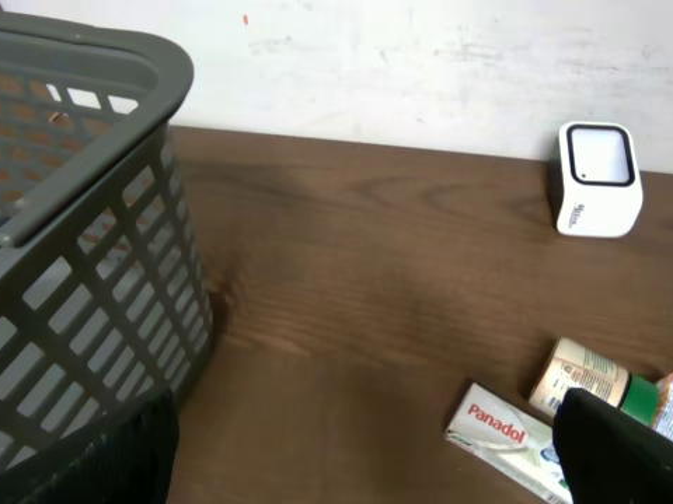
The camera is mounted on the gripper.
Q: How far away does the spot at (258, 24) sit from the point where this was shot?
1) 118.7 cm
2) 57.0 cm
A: 2
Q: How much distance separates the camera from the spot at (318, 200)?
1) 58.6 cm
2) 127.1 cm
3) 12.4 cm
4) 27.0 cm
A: 1
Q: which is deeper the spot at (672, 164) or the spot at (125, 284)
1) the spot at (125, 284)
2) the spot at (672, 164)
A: 2
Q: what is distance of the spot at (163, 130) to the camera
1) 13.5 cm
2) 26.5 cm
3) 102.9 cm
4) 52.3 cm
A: 2
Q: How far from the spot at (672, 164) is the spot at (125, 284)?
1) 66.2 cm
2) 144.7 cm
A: 1
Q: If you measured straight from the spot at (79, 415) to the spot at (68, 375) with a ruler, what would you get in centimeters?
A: 3.5 cm.
